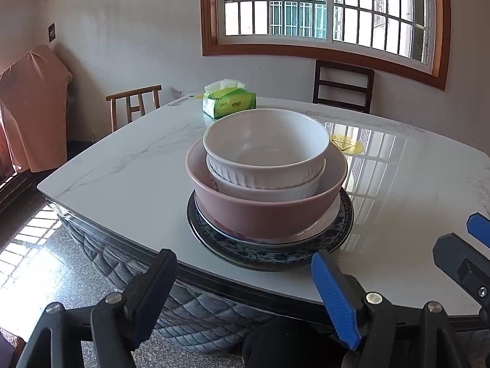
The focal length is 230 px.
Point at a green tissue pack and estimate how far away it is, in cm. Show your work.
Pixel: (225, 97)
Edges: (202, 104), (248, 91)
Apparent span = sqrt((248 - 202)^2 + (104 - 91)^2) = 48 px
Actual span: about 13.1 cm
Distance from the camera = focal length * actual span / apparent span = 230 * 13.1 / 48 = 62.8 cm
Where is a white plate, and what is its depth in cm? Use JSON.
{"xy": [326, 220], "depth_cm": 21.5}
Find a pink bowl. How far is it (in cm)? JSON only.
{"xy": [260, 220], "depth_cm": 17.0}
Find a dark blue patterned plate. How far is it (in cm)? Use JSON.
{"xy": [246, 257], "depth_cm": 20.2}
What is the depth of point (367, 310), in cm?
6.5
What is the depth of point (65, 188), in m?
0.344
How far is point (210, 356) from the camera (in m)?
0.669
